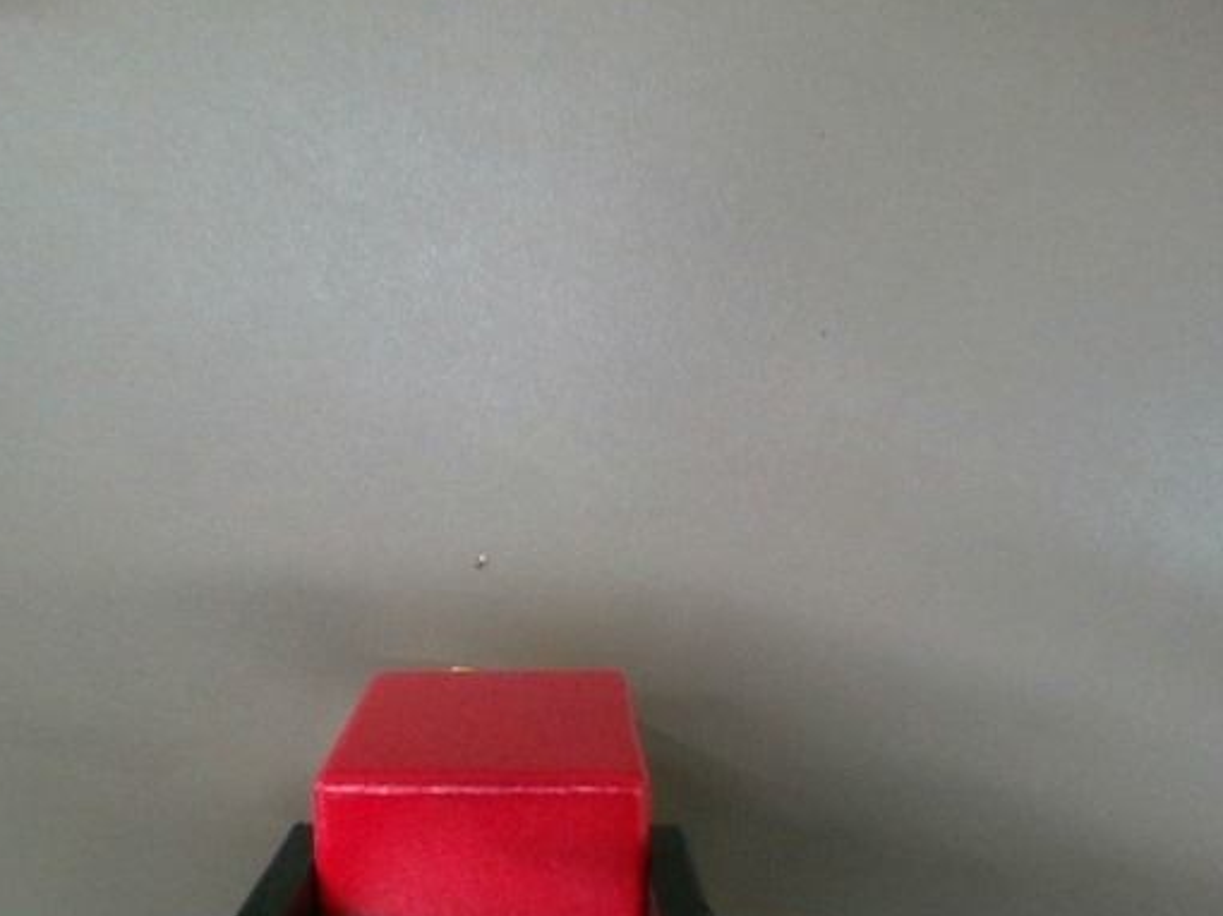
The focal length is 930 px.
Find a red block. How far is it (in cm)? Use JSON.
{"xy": [480, 799], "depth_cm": 13.3}
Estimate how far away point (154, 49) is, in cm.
25.3
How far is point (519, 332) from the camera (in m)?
0.259
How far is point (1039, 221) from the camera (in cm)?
25.6
